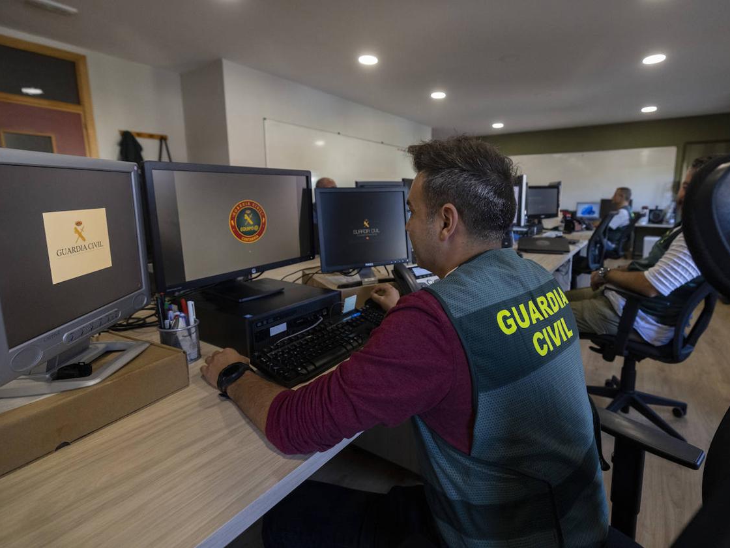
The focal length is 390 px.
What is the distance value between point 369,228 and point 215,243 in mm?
757

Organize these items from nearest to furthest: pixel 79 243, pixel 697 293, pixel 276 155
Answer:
pixel 79 243
pixel 697 293
pixel 276 155

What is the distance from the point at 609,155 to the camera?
773 centimetres

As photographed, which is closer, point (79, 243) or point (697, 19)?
point (79, 243)

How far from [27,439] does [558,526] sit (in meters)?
0.94

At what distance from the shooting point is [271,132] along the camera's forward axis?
14.9 ft

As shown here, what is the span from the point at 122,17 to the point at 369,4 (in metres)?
1.90

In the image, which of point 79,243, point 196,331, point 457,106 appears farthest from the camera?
point 457,106

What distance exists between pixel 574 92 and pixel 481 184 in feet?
18.0

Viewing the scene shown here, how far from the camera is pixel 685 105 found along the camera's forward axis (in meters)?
6.05

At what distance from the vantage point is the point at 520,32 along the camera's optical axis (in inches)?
129

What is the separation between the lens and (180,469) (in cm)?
69

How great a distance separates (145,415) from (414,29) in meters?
3.40

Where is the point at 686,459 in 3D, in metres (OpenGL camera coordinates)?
(0.69, -0.40, -0.83)

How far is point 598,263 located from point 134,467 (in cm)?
452

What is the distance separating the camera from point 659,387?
2.51 m

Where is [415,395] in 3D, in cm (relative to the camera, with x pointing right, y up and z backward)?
(8, -20, -63)

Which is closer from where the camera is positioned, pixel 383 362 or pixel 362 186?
pixel 383 362

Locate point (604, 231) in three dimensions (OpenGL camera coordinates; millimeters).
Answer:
(2575, 460, -4184)

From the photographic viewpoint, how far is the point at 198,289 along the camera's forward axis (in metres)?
1.34

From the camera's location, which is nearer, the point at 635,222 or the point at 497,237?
the point at 497,237

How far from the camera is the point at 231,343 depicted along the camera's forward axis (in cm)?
115

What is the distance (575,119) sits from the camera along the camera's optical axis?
23.3ft
